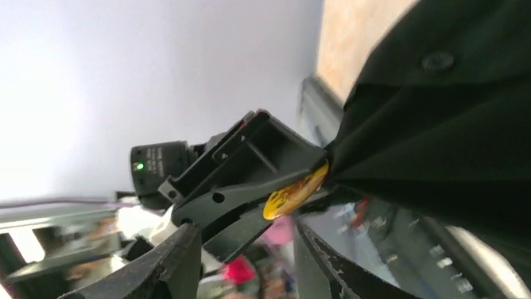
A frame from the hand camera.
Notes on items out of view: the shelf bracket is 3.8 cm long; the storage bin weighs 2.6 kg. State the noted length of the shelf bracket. 3.8 cm
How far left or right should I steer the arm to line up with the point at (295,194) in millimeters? Around 26 mm right.
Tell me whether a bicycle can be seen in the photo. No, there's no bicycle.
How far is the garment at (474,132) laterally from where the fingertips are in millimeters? Roughly 95 mm right.
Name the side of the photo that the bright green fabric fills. The right side, but the fabric is black, not green.
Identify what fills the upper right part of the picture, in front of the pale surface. It is a piece of black fabric, apparently a garment.
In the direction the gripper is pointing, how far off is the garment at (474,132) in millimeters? Roughly 25 mm ahead of the tips.
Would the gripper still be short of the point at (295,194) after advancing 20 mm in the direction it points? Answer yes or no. yes
